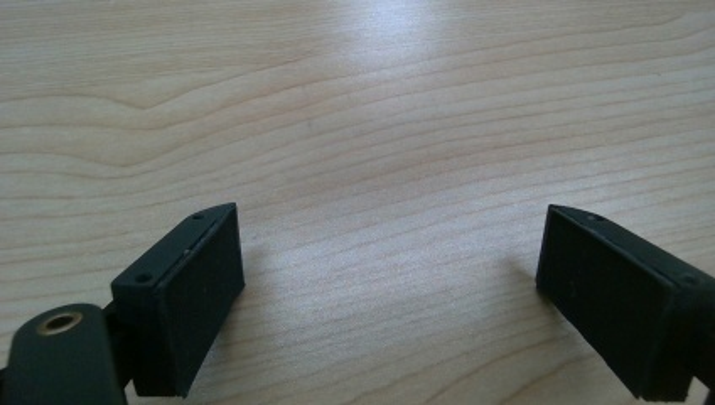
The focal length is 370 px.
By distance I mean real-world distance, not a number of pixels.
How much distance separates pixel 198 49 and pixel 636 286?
16.0cm

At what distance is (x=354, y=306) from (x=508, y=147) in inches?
2.96

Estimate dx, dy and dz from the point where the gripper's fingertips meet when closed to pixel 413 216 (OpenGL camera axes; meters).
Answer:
(0.008, 0.003, 0.000)

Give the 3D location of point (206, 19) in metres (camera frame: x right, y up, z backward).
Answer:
(-0.065, 0.078, -0.155)

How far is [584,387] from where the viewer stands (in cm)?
9.2

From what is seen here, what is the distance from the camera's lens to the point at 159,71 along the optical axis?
0.464 ft

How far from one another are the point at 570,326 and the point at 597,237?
0.040 meters

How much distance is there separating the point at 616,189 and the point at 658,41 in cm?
8.1

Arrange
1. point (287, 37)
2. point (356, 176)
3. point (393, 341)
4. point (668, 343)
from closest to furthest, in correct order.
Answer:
1. point (668, 343)
2. point (393, 341)
3. point (356, 176)
4. point (287, 37)

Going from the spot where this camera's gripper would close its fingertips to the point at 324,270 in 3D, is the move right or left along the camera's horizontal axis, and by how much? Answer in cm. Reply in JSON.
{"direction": "left", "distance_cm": 1.9}

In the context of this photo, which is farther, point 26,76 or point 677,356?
point 26,76

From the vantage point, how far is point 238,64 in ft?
0.470

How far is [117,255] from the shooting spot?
108 millimetres

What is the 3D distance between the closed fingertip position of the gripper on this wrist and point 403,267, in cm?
1.4

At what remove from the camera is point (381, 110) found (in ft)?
0.436

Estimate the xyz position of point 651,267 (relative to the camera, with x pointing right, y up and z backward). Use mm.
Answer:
(49, -11, -61)

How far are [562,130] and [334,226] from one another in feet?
0.288

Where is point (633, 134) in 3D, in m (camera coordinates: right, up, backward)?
(0.098, 0.024, -0.129)

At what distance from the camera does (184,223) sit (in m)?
0.080

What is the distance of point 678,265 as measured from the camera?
6.1cm

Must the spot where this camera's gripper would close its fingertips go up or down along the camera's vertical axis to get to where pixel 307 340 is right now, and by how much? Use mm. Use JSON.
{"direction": "down", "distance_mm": 29}

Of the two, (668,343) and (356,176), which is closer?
(668,343)

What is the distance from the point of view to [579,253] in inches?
3.00

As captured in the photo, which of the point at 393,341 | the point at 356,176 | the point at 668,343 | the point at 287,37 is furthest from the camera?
the point at 287,37

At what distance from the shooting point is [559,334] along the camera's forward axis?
98 millimetres

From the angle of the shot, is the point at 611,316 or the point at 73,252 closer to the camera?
the point at 611,316
